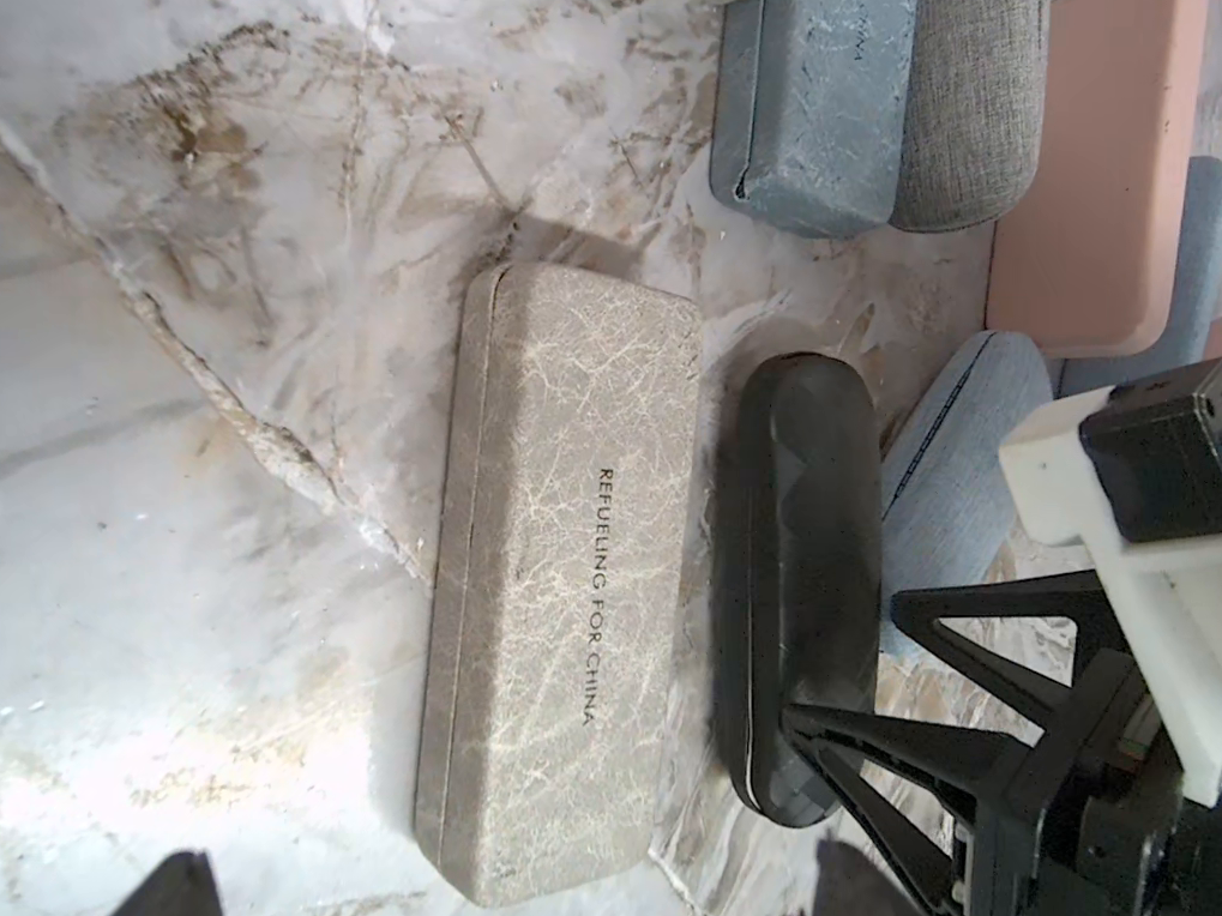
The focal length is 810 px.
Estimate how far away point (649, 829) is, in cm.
23.8
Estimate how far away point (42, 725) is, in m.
0.177
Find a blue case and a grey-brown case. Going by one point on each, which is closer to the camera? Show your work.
Blue case: at (820, 34), depth ≈ 26.3 cm
Grey-brown case: at (572, 414), depth ≈ 21.3 cm
Compare the depths: 21.3 < 26.3
Closer to the camera: grey-brown case
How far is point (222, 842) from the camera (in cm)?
20.1
